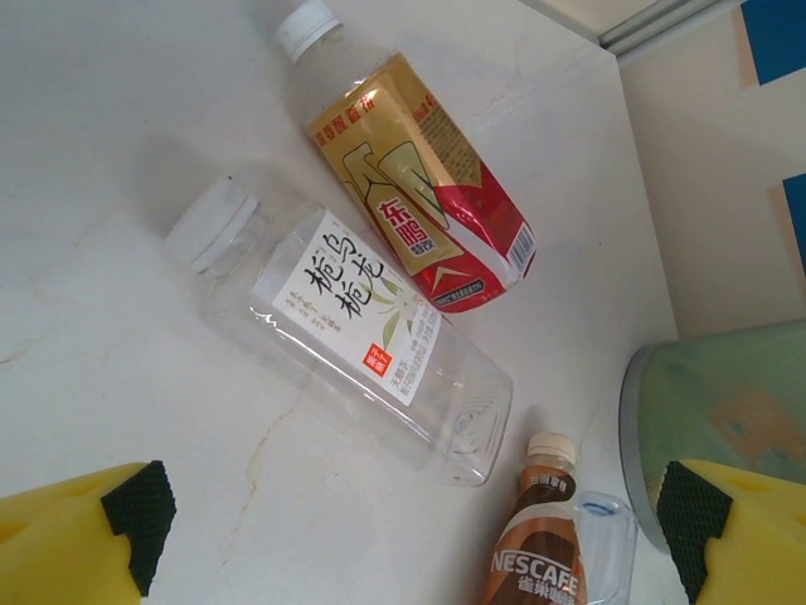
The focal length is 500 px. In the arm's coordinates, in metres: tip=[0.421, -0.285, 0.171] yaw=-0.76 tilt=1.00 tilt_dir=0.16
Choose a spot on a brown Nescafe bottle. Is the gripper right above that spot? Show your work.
Brown Nescafe bottle: at (535, 567)
Spot straight below the gripper: (162, 466)
Error right in the picture ≈ 0.194 m
Error up in the picture ≈ -0.061 m
Picture right, in the arm's axes = (cos(yaw), sin(yaw)) = (cos(-0.76), sin(-0.76)) = (0.725, -0.689)
Picture up, in the arm's axes = (-sin(yaw), cos(yaw)) = (0.689, 0.725)
Move = error right · picture right + error up · picture up = 0.194 · (0.725, -0.689) + (-0.061) · (0.689, 0.725) = (0.099, -0.178) m
Goal = tip + move = (0.421, -0.285) + (0.099, -0.178) = (0.520, -0.463) m
Distance to move = √(0.099² + (-0.178)²) = 0.204 m
Lined up (within 0.02 m)? 0.204 ≥ 0.02, so no
